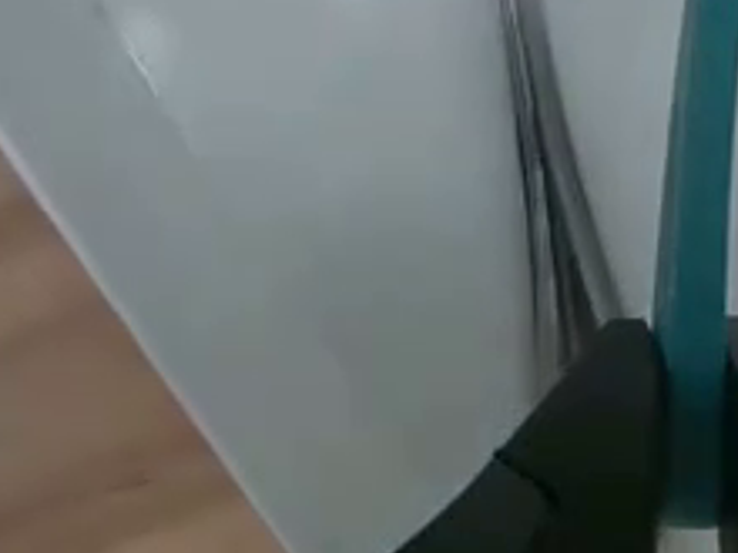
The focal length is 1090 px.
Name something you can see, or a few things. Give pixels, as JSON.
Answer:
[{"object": "teal spoon", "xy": [712, 38]}]

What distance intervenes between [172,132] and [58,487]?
5.3 centimetres

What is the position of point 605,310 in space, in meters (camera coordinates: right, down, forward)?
(0.035, 0.005, 0.158)

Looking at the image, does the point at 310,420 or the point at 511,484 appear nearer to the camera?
the point at 511,484

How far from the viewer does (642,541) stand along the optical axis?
0.210 feet

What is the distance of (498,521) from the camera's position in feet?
0.219

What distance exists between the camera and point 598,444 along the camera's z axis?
7.6cm

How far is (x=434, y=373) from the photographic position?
0.532 feet

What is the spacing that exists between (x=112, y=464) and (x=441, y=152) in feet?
0.211

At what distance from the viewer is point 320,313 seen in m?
0.161

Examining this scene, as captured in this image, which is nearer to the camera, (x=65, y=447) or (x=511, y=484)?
(x=511, y=484)

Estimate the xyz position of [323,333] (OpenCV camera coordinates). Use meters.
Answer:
(-0.006, 0.008, 0.162)

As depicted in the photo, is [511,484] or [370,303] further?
[370,303]

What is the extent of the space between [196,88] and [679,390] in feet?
0.296

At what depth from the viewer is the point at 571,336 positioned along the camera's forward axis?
0.524ft

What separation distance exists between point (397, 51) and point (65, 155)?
4.8cm

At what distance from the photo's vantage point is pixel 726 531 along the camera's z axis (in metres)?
0.091

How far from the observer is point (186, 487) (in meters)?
0.168
